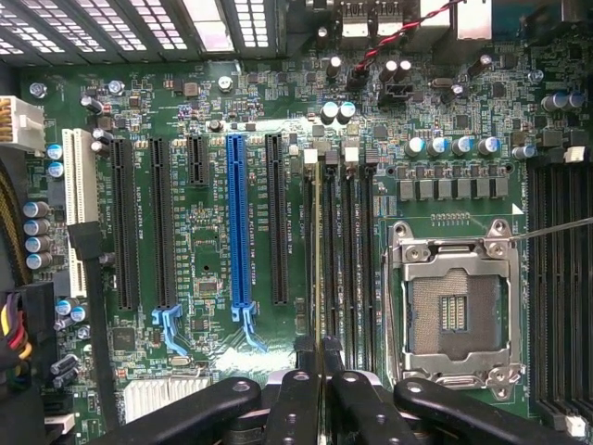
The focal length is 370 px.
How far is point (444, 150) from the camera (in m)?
0.20
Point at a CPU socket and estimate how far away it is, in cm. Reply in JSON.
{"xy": [453, 311], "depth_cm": 20.1}
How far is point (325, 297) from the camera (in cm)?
19.9
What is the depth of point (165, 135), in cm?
19.7
